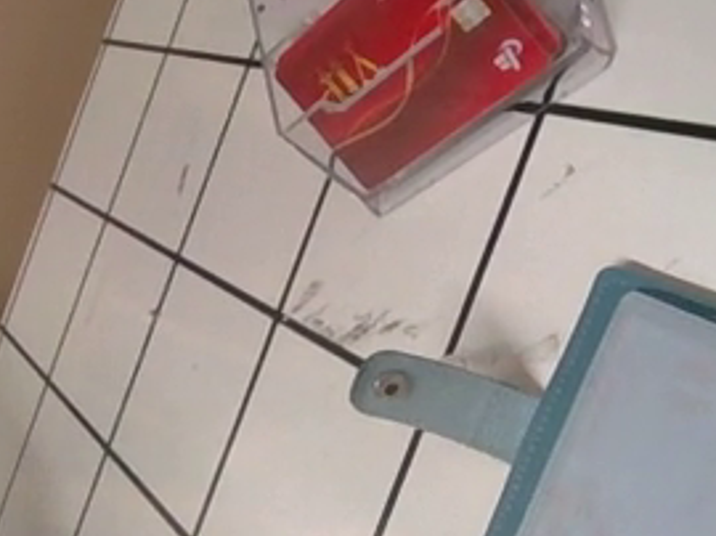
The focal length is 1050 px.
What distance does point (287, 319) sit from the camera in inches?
16.35

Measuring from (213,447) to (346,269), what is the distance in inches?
3.90

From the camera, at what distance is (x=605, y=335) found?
0.941 feet

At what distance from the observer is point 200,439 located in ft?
1.446

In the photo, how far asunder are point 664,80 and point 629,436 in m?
0.101

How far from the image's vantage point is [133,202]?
55.7 cm

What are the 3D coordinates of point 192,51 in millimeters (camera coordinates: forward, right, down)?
(552, -89, -116)

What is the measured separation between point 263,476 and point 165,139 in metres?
0.220

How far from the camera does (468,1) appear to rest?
0.326 meters

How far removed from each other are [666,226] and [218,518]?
214 millimetres

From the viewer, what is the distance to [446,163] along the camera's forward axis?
36.3cm

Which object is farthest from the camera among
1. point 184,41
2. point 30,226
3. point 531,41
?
point 30,226

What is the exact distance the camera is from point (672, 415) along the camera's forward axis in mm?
263

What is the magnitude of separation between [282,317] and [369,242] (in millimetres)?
55

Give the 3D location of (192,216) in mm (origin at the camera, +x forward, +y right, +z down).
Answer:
(501, -80, -25)

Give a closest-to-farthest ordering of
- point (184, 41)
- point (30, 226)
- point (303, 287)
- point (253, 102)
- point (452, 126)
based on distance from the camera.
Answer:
1. point (452, 126)
2. point (303, 287)
3. point (253, 102)
4. point (184, 41)
5. point (30, 226)

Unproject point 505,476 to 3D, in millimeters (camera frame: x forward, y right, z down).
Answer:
(311, 41, 59)

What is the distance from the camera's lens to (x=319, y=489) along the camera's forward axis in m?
0.372

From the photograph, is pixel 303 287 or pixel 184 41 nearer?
pixel 303 287

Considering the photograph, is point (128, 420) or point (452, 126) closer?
point (452, 126)

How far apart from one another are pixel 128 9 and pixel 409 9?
0.357m

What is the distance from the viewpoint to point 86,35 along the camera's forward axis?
722 mm
